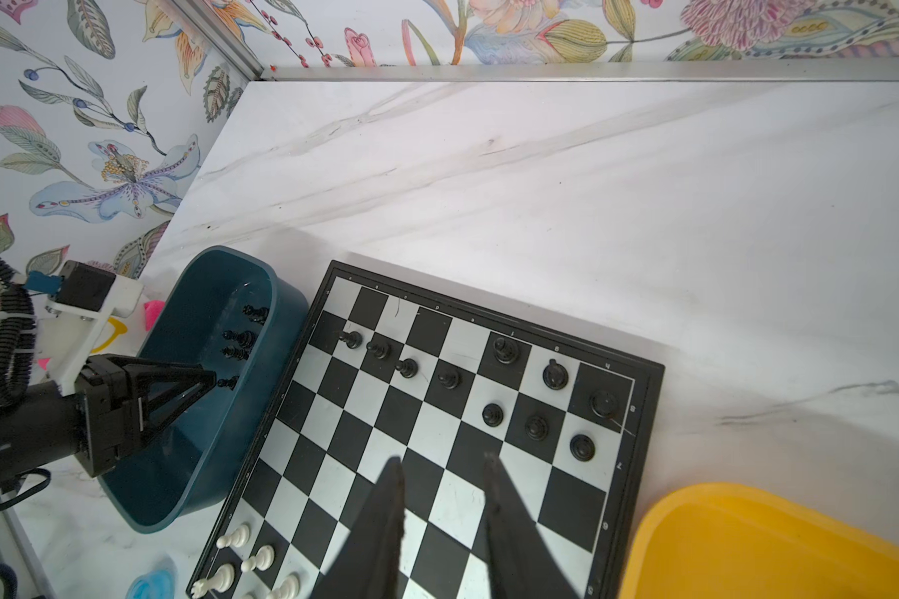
The yellow oblong plastic bin at (723, 541) relative to the end effector axis, up/down, as seen from the wrist camera?

down: 134 millimeters

Left/right offset of the small white plastic chessman at (220, 581) with respect to the end effector?

left: 184 millimeters

How far is it, along the gripper's heading, from the fingertips to the teal bin at (170, 475)?

179 millimeters

Hey, is the black chessmen at (553, 375) within 280 millimeters of your fingertips right now? Reply YES or NO.

YES

Sideways move to line up with the board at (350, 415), please.

left: 77 millimeters

How far does the arm still need to advance before the fingertips are even with the small white plastic chessman at (220, 581)?

88 millimeters

How far apart sideways are the gripper tips and the teal bin at (170, 475), and in what direction?

left: 290 millimeters

